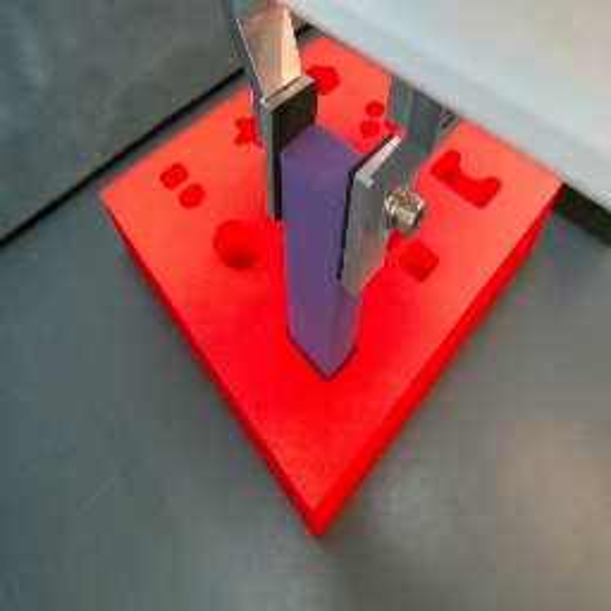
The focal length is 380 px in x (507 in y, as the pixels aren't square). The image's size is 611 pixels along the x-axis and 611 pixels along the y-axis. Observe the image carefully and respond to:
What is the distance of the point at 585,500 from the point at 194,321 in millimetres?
227

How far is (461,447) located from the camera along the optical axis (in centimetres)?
21.8

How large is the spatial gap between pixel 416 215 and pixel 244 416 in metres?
0.122

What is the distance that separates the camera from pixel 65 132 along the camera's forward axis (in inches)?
13.47

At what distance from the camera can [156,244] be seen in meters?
0.242

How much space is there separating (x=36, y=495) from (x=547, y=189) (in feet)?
1.148

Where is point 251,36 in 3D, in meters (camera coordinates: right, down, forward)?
(-0.015, -0.067, 0.122)

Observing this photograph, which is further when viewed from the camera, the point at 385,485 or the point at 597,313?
the point at 597,313

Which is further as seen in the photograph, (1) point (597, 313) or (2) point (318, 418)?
(1) point (597, 313)

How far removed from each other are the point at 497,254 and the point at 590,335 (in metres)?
0.089

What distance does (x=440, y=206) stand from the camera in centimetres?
23.8

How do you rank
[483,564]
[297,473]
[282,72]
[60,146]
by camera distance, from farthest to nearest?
1. [60,146]
2. [483,564]
3. [297,473]
4. [282,72]

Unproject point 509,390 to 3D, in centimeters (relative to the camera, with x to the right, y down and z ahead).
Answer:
(13.2, 3.8, 23.1)

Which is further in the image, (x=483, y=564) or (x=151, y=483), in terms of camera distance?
(x=151, y=483)

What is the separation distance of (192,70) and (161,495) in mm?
326

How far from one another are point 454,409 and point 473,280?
2.42 inches

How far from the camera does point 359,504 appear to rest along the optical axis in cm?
20.9

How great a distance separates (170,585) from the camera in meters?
0.197

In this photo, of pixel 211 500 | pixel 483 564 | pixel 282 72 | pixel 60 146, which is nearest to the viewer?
pixel 282 72

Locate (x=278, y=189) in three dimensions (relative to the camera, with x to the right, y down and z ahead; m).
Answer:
(-0.008, -0.035, 0.149)

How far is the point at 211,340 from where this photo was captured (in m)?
0.206

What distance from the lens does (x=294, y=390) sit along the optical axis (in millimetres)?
189

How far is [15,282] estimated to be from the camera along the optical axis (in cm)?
30.7
